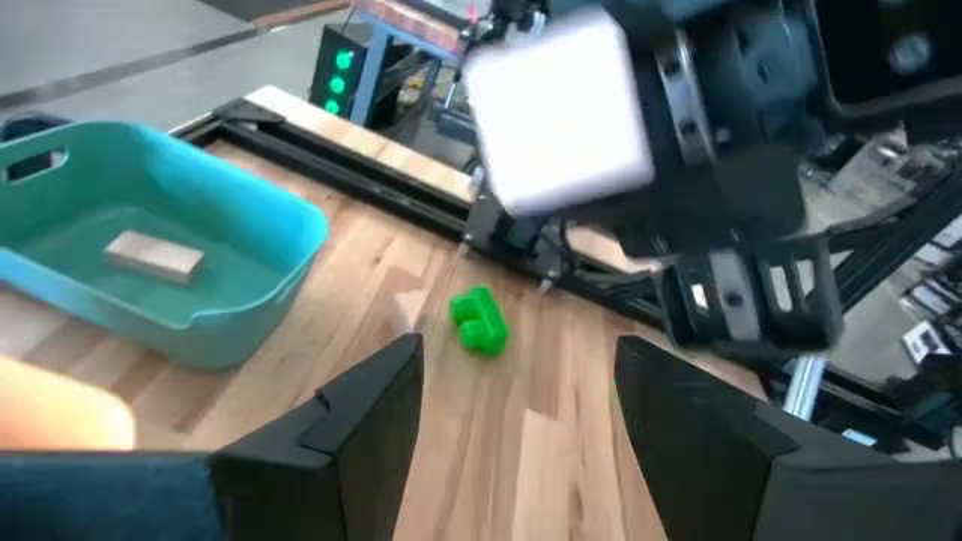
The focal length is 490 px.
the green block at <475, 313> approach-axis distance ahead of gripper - 12.9 inches
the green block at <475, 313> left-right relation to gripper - left
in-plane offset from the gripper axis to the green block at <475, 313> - 0.8 inches left / 5.4 inches down
